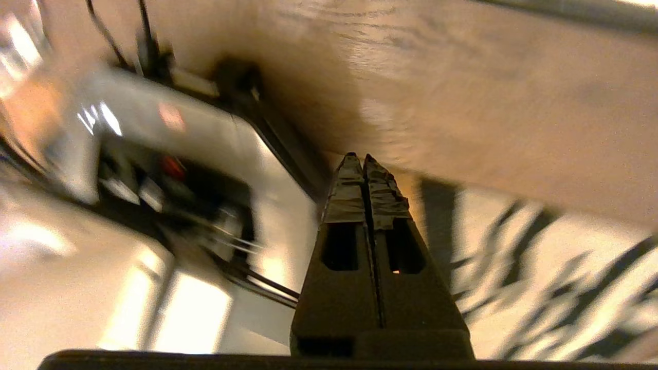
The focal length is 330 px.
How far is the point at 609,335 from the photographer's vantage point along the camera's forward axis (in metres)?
0.732

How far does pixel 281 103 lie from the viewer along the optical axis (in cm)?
66.2

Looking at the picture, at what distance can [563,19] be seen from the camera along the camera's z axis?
1.594 feet

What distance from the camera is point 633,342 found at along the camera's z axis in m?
0.729

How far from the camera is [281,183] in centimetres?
49.8

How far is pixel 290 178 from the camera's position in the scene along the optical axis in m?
0.494

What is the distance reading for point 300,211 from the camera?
1.636ft

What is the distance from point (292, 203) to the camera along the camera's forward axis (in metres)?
0.498
